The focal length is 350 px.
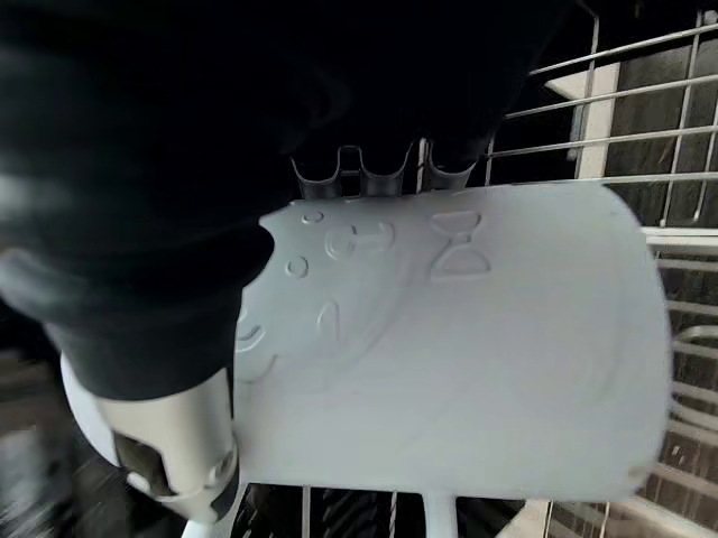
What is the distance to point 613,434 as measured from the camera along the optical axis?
0.257 ft

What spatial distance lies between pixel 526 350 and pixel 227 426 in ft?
0.232

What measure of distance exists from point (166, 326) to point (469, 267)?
6.9cm

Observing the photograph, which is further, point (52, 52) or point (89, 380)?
point (89, 380)

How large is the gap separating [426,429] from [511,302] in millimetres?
37

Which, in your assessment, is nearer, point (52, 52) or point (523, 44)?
point (52, 52)

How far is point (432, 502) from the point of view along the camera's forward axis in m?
0.092

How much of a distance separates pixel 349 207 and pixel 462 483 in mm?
79

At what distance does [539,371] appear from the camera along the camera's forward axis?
0.264ft

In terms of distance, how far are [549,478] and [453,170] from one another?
0.087 m

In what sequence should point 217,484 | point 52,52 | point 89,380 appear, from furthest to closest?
point 217,484
point 89,380
point 52,52

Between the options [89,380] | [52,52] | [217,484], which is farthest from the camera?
[217,484]

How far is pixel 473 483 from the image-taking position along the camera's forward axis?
87 millimetres

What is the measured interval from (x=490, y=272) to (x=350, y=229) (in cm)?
3.8

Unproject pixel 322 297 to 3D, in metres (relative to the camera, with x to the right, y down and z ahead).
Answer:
(-0.005, 0.003, 0.093)

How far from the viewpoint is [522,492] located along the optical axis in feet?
0.290

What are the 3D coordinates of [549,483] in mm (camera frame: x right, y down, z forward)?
(50, 47, 85)

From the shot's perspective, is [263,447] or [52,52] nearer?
[52,52]

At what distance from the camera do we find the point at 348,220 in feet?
0.330

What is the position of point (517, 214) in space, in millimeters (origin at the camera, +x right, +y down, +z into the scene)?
(46, -19, 93)

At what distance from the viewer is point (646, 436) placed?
7.7 centimetres

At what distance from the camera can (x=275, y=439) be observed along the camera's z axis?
0.092 m

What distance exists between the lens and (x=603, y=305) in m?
0.082
